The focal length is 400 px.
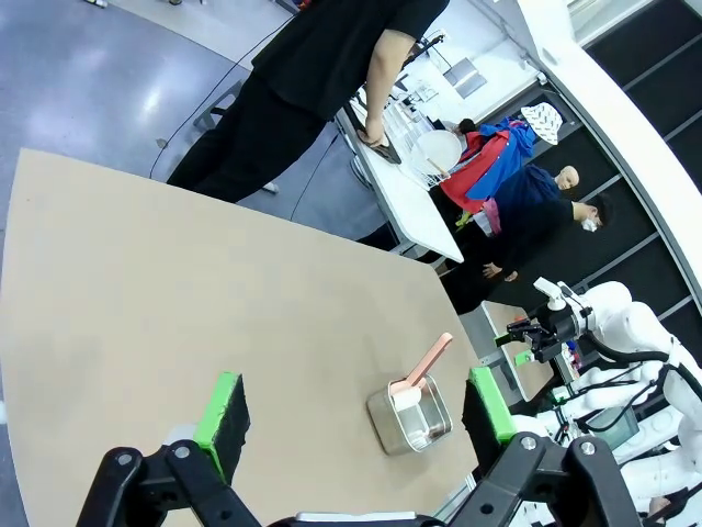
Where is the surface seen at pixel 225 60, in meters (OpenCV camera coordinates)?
(-1.075, -1.799, 3.001)

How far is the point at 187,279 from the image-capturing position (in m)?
0.488

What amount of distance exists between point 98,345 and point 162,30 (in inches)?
123.80

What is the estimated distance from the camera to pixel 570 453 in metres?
0.088

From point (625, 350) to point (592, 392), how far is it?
51.03 inches

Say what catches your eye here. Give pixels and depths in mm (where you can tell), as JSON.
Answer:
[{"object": "table", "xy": [165, 296], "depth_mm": 446}, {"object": "white plate", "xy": [440, 150], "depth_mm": 2016}, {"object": "pan", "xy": [409, 414]}]

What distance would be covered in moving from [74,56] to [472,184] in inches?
94.64

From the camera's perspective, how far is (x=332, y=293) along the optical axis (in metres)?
0.736

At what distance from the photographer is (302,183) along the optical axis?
2.861 meters

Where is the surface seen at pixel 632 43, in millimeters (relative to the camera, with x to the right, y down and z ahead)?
(3459, -2772, 3413)

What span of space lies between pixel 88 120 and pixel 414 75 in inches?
160.70

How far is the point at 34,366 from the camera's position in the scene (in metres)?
0.277

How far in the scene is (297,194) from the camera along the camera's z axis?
271.2 cm

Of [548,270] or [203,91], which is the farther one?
[548,270]

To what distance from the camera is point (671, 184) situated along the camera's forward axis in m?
3.193

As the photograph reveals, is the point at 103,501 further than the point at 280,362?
No

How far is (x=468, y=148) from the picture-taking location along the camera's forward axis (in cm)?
221.2
